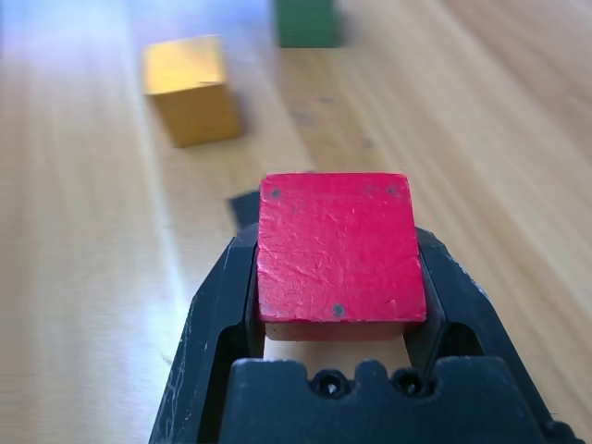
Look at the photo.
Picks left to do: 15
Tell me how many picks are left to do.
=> There are 15 picks left to do.
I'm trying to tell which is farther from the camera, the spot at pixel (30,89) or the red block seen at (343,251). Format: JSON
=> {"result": "spot at pixel (30,89)"}
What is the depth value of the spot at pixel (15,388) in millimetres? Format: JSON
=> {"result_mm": 148}
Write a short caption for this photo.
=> Gripper holding a red block
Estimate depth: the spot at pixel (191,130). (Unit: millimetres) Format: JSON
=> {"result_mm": 192}
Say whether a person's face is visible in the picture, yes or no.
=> No, there isn't one.
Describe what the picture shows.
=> A black gripper holds a red block above a wooden surface, with a yellow block and part of a green one blurred in the background.
